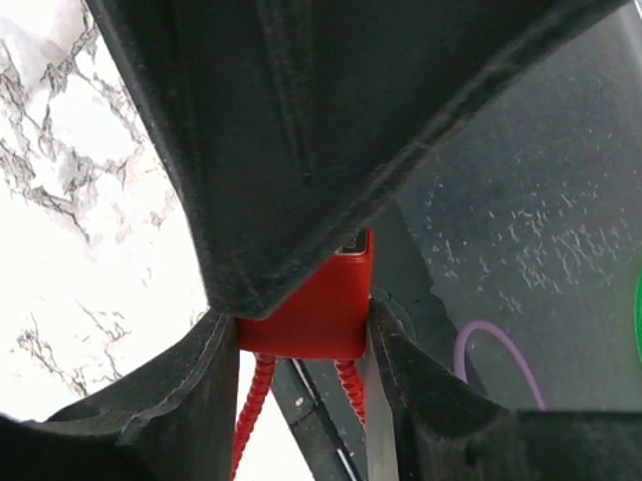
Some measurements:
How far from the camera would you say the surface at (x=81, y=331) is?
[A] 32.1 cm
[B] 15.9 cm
A
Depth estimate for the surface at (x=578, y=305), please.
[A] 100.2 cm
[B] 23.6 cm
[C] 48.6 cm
C
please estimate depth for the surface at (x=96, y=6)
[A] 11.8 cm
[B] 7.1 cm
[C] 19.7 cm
B
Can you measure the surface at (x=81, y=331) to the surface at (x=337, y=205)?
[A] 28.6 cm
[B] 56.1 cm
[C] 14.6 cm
A
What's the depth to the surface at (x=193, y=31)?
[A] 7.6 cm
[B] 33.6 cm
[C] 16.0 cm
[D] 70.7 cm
A
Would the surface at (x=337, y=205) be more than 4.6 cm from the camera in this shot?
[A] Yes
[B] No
A
